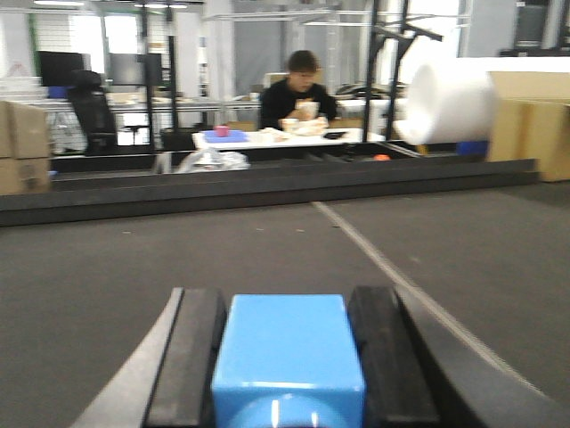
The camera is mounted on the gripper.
Comparing the blue block at pixel (287, 352) with the seated person at pixel (298, 88), the object at greater depth is the seated person.
From where the picture was taken, point (317, 139) is about 2325 millimetres away.
Measured point to point, the seated person at pixel (298, 88) and the belt at pixel (178, 259) are 1852 millimetres apart.
How much farther point (88, 200) is than point (146, 369) from the camera: 935 millimetres.
Point (281, 152) and the blue block at pixel (287, 352) sit about 1967 millimetres from each other.
Looking through the camera, the belt at pixel (178, 259) is about 842 millimetres away.
The range from the camera to point (281, 152) is 2038 millimetres.
Checking point (273, 259) against point (97, 226), the one with less depth is point (273, 259).
